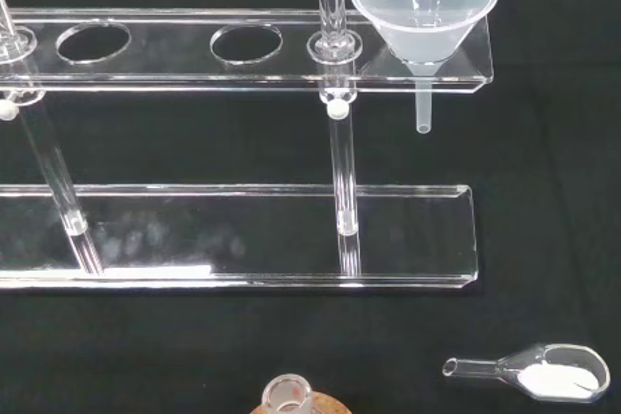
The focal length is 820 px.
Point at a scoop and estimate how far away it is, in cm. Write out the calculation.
Pixel: (554, 372)
Edges: (444, 373), (609, 373)
Apparent span = 609 - 444 = 165 px
Real span ≈ 10.8 cm
Distance = focal length · real span / apparent span = 820 · 10.8 / 165 = 53.7 cm
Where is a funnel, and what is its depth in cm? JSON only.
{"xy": [424, 0], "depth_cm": 53.2}
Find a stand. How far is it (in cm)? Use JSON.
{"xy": [60, 234], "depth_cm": 64.6}
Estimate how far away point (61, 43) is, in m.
0.55
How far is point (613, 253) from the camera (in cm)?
63.1
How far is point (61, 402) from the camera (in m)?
0.54
